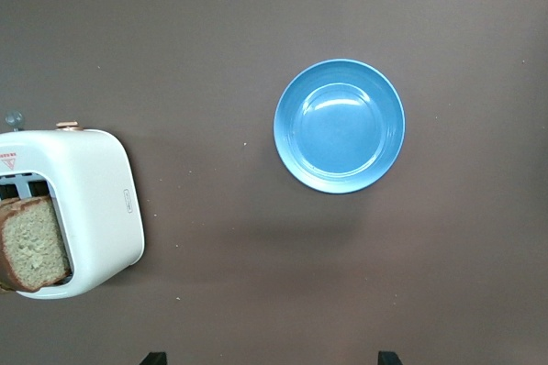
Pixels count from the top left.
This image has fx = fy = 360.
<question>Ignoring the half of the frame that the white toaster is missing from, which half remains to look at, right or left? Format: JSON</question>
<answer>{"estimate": "left"}</answer>
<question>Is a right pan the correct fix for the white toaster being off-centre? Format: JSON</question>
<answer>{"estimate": "no"}</answer>
